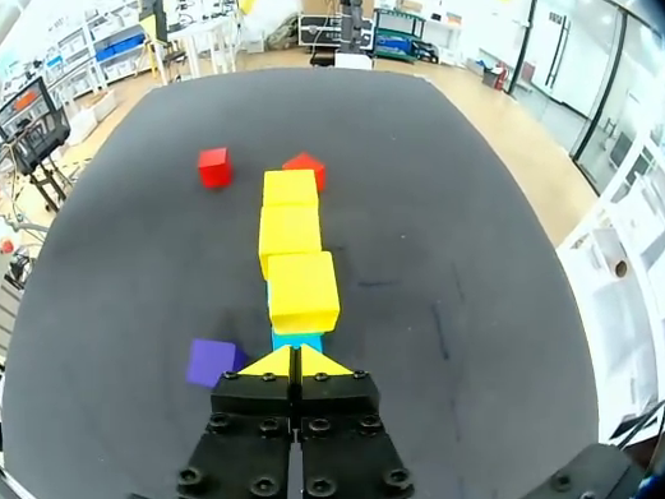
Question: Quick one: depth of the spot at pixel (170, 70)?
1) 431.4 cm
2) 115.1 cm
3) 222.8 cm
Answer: 3

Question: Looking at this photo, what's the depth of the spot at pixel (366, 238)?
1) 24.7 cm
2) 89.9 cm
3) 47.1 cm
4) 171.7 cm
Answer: 1

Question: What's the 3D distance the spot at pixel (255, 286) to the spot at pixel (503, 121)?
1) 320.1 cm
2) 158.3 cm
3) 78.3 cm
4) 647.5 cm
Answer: 1

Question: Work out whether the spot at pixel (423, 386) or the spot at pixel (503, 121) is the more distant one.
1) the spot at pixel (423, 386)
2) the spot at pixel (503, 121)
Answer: 2

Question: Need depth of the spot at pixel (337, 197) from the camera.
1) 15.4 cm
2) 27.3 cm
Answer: 2

